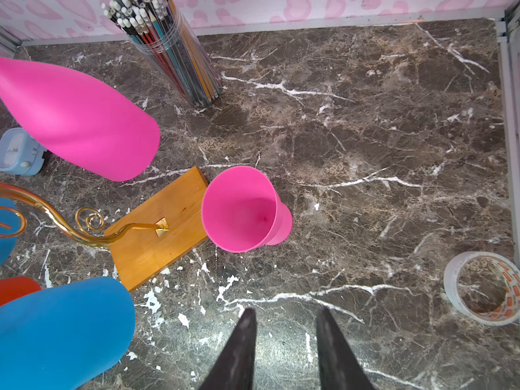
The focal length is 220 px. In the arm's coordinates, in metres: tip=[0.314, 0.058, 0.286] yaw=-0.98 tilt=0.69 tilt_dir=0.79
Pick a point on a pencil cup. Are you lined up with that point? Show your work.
Pencil cup: at (170, 46)
Going straight down, the gripper lands at: (310, 264)
Gap right in the image ≈ -0.189 m
Gap up in the image ≈ 0.300 m
Image right, in the arm's axes = (cos(yaw), sin(yaw)) = (cos(-0.98), sin(-0.98)) = (0.557, -0.830)
Image up, in the arm's axes = (-sin(yaw), cos(yaw)) = (0.830, 0.557)
Move = gap right × image right + gap up × image up = -0.189 × (0.557, -0.830) + 0.300 × (0.830, 0.557) = (0.144, 0.324) m
New position = tip + move = (0.314, 0.058) + (0.144, 0.324) = (0.458, 0.382) m
Length of the move = √(0.144² + 0.324²) = 0.355 m
Lined up (within 0.02 m)? 0.355 ≥ 0.02, so no
